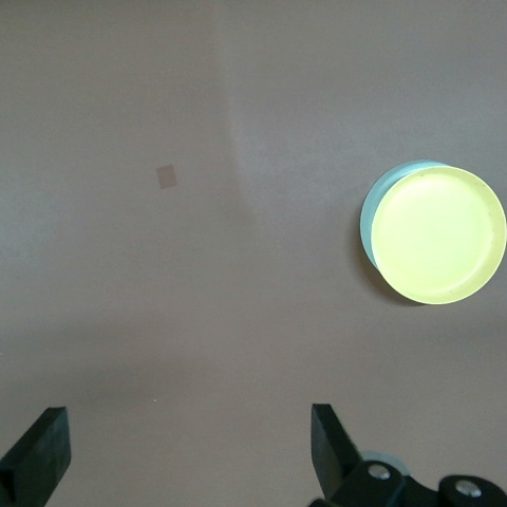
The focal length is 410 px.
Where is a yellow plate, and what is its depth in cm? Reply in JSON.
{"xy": [438, 226], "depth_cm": 56.4}
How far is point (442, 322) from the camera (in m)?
0.584
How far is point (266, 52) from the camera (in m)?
0.559
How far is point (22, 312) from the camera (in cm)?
57.5
